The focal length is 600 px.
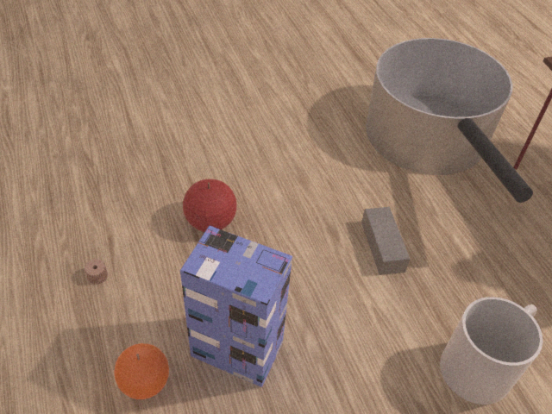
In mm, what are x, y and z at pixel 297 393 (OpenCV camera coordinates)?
(24, 214, 686)

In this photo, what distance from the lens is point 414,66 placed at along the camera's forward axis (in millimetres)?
1012

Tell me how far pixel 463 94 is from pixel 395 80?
0.12 m

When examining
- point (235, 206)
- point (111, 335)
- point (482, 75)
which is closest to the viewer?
point (111, 335)

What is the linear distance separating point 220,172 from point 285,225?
0.470 feet

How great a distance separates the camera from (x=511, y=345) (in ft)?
2.31

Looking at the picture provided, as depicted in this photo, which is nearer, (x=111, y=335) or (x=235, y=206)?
(x=111, y=335)

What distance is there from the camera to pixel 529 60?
114.7 centimetres

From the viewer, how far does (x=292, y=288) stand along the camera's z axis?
781mm

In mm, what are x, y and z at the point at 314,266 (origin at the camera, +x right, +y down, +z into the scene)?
(51, 80, 806)

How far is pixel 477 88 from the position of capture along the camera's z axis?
3.260 ft

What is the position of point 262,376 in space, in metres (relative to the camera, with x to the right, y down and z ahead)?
(-0.015, 0.189, 0.667)

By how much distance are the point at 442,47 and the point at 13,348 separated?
77.7cm

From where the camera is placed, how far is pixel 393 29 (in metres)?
1.20

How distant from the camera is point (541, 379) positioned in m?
0.71

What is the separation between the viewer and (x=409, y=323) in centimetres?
75.6

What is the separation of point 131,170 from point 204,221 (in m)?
0.19

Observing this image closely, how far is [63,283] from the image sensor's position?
76.8cm

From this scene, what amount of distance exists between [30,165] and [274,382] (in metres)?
0.51

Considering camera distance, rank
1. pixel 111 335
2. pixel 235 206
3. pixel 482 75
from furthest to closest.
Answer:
1. pixel 482 75
2. pixel 235 206
3. pixel 111 335

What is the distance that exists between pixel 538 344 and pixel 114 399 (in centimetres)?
46.4
